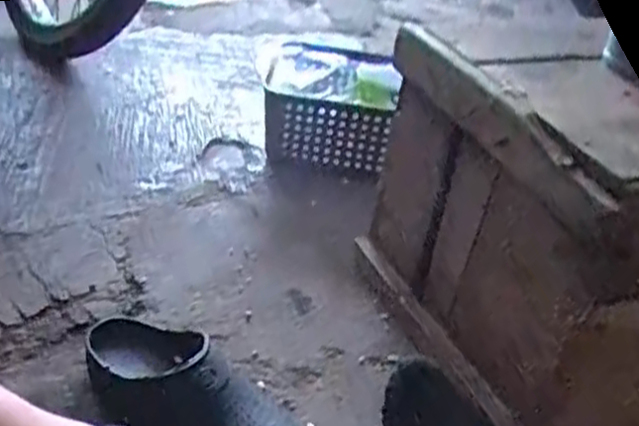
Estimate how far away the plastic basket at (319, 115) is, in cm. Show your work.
Edge pixels: (264, 107), (397, 107)
Physical size ≈ 19.7 cm
Apparent size = 397 − 264 = 133 px
Focal length ≈ 740 px
Depth = focal length × physical size / apparent size = 740 × 19.7 / 133 = 109.6 cm
